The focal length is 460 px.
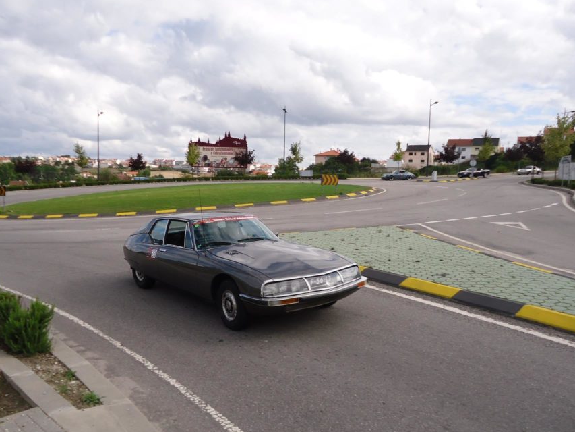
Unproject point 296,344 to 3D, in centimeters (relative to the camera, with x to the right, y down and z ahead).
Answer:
(11, 150, 537)

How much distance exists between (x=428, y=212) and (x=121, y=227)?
12.7 m

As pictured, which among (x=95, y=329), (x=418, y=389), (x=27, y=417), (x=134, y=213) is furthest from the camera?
(x=134, y=213)

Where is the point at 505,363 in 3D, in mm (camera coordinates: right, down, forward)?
(2262, 1529, 4834)

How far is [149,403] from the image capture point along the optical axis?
4.06 m

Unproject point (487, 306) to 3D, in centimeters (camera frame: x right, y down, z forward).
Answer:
(282, 128, 659)

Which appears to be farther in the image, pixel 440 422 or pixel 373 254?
pixel 373 254

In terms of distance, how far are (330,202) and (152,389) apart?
23061 mm

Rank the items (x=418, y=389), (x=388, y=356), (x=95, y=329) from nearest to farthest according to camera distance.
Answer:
(x=418, y=389) → (x=388, y=356) → (x=95, y=329)

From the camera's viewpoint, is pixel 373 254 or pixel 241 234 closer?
pixel 241 234

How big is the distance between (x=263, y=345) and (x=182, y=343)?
99 cm

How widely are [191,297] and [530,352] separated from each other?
482 centimetres

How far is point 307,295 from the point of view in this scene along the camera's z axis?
5.44 metres

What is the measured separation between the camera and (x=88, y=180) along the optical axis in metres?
60.8

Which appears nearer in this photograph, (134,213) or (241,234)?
(241,234)

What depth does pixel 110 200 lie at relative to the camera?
95.3 feet

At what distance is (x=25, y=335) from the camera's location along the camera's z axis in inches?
188

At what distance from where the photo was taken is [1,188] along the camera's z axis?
24.5 metres

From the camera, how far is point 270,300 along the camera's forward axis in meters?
5.28

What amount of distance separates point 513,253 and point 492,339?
641cm

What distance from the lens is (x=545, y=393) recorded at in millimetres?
4206

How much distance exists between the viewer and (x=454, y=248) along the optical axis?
36.0ft

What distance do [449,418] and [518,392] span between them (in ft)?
2.90
